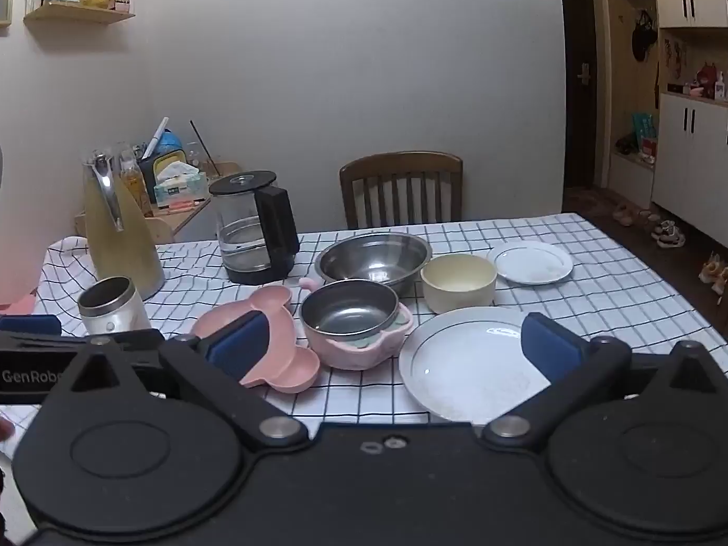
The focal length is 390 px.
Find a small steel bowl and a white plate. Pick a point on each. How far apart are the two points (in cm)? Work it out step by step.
Small steel bowl: at (345, 310), depth ≈ 51.8 cm
White plate: at (464, 367), depth ≈ 44.8 cm
Offset across the image ≈ 16.2 cm
Depth offset = 51.8 - 44.8 = 7.0 cm
Total distance = sqrt(offset across the image^2 + depth offset^2) = sqrt(16.2^2 + 7.0^2) = 17.6 cm
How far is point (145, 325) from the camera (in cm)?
41.9
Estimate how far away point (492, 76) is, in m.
1.339
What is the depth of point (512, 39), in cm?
128.8
